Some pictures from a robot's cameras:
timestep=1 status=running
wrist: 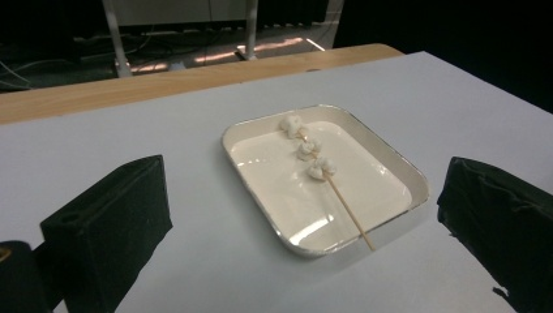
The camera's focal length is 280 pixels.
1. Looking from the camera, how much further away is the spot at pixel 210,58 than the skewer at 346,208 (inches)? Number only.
61.6
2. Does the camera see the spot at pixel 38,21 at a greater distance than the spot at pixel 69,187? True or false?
True.
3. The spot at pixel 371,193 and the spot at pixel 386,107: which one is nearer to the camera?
spot at pixel 371,193
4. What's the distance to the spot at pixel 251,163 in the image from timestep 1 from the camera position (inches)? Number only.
10.4
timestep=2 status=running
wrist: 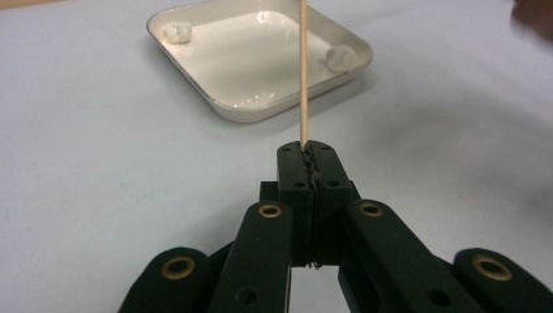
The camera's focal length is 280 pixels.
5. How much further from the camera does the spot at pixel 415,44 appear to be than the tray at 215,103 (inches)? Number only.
4.1
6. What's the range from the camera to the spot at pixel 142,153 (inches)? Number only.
6.8
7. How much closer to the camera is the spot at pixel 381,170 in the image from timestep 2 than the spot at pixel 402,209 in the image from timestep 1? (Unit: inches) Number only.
2.5
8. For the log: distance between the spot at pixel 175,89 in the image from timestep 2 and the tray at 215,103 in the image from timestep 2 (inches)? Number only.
2.0
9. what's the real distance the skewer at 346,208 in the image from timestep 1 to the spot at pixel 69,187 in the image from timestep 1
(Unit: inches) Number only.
8.7
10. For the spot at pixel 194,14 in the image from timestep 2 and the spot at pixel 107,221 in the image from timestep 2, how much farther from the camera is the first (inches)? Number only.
4.7
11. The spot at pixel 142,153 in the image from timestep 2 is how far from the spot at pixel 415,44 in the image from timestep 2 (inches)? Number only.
10.8
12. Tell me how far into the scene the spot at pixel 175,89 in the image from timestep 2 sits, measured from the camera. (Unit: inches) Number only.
8.4
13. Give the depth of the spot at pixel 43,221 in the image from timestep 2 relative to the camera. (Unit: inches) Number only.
5.6
